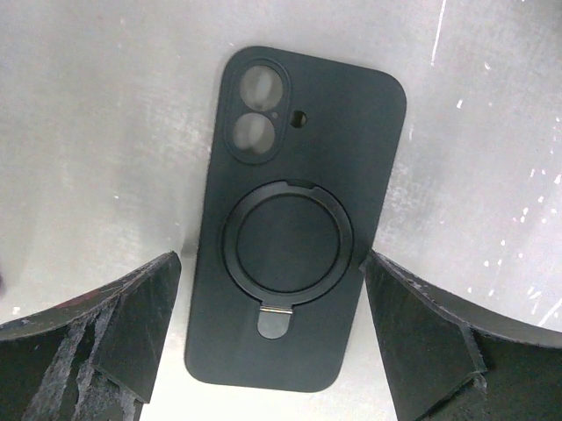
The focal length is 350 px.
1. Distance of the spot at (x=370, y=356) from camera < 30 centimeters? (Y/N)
Y
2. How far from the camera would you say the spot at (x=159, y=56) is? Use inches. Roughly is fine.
That's 5 inches.
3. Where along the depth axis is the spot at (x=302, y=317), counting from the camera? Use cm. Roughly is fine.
It's roughly 16 centimeters from the lens.
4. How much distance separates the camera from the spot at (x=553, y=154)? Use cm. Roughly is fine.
16 centimeters from the camera.
